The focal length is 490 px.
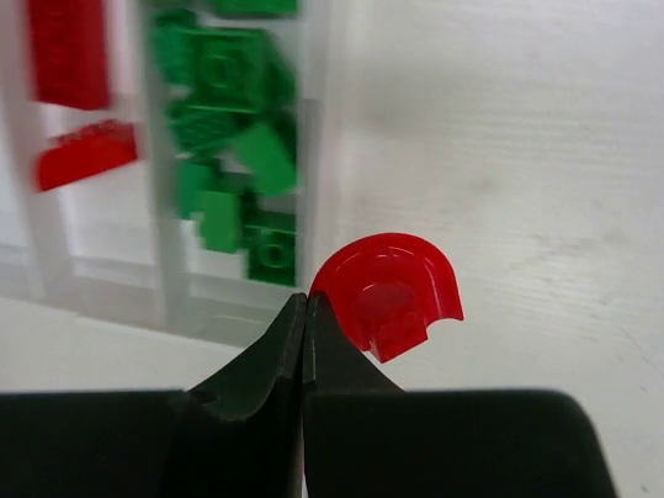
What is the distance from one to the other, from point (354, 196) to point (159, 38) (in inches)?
4.58

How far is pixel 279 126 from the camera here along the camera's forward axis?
21.2 cm

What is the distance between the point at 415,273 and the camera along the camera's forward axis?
16.1 cm

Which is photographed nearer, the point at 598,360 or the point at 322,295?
the point at 322,295

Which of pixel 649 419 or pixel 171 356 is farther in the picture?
pixel 171 356

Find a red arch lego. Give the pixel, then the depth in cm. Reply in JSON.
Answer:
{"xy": [387, 292], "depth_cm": 15.9}

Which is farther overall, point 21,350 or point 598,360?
point 21,350

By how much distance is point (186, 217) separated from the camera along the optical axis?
0.252 meters

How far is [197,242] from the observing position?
0.275 meters

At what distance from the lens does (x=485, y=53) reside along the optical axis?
0.698ft

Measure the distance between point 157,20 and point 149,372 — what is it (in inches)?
9.01

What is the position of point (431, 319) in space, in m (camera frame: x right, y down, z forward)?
(0.033, 0.023, 0.161)

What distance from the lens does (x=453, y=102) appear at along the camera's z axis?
22.4cm

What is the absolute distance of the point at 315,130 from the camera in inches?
7.82

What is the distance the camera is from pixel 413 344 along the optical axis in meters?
0.153

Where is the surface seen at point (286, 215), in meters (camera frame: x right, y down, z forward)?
(-0.023, -0.017, 0.240)

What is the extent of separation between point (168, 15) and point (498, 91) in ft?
0.491

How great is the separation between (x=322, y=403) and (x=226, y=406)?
0.130ft
